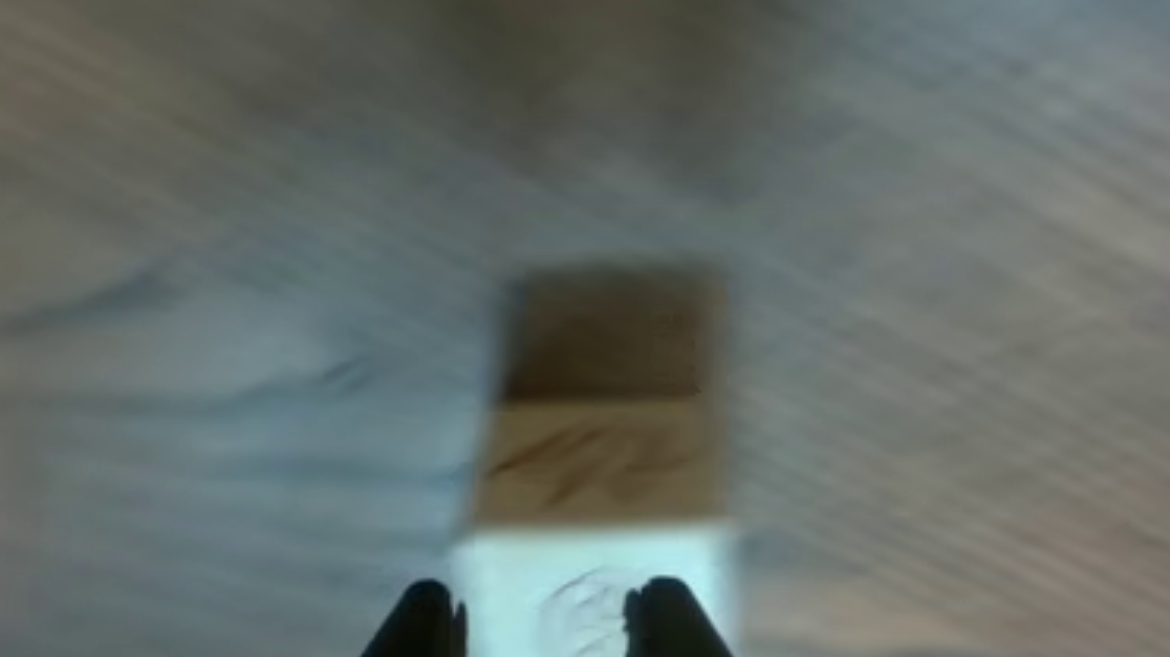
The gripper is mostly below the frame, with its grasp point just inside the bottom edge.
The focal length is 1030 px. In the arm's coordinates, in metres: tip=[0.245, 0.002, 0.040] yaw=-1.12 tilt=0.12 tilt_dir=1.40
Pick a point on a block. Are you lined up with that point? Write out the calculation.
Block: at (599, 510)
Going straight down, the gripper lands at: (553, 422)
Gap right in the picture ≈ 0.007 m
Gap up in the picture ≈ -0.004 m
Picture right, in the arm's axes = (cos(yaw), sin(yaw)) = (cos(-1.12), sin(-1.12)) = (0.436, -0.900)
Picture up, in the arm's axes = (-sin(yaw), cos(yaw)) = (0.900, 0.436)
Move = gap right * picture right + gap up * picture up = 0.007 * (0.436, -0.900) + (-0.004) * (0.900, 0.436) = (-0.001, -0.008) m
Goal = tip + move = (0.245, 0.002) + (-0.001, -0.008) = (0.244, -0.006) m
Length of the move = sqrt((-0.001)^2 + (-0.008)^2) = 0.008 m
Lined up (within 0.02 m)? 0.008 < 0.02, so yes
